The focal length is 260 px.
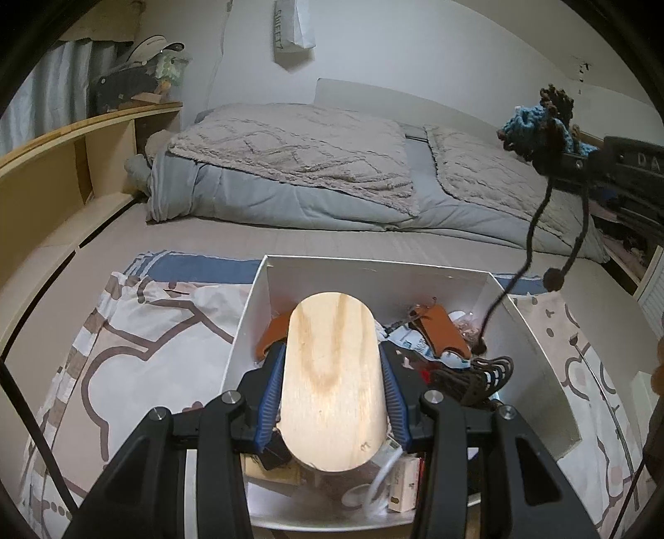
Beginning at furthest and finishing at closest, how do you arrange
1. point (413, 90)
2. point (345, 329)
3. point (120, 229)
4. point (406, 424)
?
1. point (413, 90)
2. point (120, 229)
3. point (345, 329)
4. point (406, 424)

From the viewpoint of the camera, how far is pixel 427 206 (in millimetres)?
646

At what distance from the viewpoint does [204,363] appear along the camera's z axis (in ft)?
0.900

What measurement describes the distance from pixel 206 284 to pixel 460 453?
374mm

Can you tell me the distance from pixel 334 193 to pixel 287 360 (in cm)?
56.0

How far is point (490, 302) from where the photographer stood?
11.68 inches

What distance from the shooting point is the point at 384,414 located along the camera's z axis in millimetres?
90

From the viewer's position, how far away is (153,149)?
513 millimetres

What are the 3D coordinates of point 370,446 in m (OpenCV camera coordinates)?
(0.015, 0.061, 0.081)

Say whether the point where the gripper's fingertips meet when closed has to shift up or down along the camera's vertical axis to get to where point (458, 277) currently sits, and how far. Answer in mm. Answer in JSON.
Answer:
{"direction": "up", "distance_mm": 44}

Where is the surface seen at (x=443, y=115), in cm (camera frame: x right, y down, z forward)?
(47.0, -70.2, 81.2)

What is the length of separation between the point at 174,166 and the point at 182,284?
0.351 metres

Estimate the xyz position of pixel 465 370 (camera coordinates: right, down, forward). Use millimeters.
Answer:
(133, 85, 216)

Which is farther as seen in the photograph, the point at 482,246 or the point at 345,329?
the point at 482,246

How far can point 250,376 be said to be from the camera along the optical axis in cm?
9.2

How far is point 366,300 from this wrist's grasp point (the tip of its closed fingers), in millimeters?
198

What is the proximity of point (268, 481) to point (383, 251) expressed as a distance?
1.629ft

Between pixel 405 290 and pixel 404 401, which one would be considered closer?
pixel 404 401

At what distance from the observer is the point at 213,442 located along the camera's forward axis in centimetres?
5.5

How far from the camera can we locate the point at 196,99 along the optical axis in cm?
71.7

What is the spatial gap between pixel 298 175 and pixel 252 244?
0.213 metres

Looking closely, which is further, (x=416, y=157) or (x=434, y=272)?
(x=416, y=157)

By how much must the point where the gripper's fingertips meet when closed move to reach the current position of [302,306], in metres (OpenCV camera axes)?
(-0.013, -0.023, -0.003)

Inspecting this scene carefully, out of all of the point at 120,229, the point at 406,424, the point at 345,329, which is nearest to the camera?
the point at 406,424

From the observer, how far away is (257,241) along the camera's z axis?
533mm

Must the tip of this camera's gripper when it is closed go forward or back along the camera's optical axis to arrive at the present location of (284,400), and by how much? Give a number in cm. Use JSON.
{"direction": "back", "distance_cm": 3.9}

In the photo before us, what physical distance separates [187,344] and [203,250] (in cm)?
24.3
